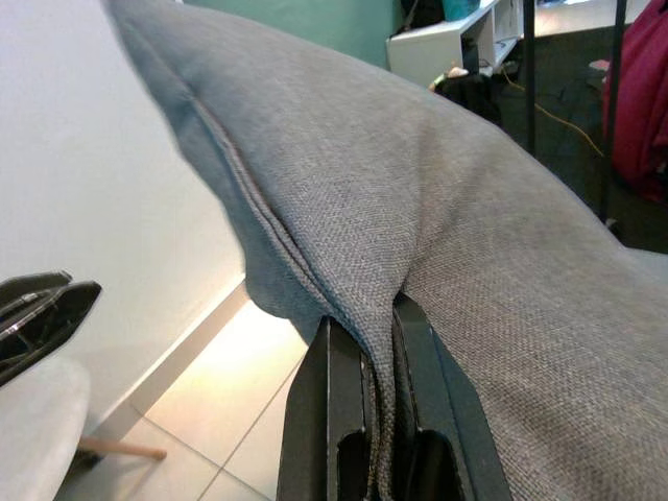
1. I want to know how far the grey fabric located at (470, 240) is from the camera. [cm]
13.4
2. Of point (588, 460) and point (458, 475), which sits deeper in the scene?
point (588, 460)
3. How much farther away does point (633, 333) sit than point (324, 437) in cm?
5.4
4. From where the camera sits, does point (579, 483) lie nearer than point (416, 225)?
Yes
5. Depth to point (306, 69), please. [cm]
16.0
